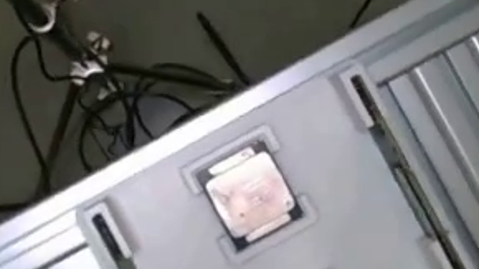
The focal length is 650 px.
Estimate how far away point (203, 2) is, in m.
1.250
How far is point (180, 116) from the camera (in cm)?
121.4
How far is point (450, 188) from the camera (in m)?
0.396
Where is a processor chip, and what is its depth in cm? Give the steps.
Location: (246, 187)
Edges: (230, 157), (270, 231)
Size in the image = √((270 - 230)² + (231 - 157)²) = 84 px
Physical size ≈ 4.9 cm
Distance from the camera = focal length × physical size / size in the image = 650 × 4.9 / 84 = 37.9 cm
